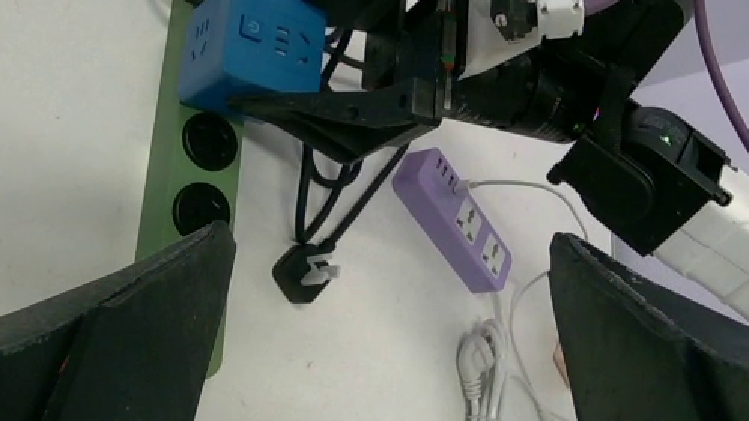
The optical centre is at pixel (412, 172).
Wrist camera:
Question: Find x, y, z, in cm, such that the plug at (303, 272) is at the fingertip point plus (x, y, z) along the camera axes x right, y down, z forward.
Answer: (-7.0, 5.2, 25.8)

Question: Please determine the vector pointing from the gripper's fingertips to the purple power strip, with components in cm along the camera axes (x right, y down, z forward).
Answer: (3.7, 1.9, 38.2)

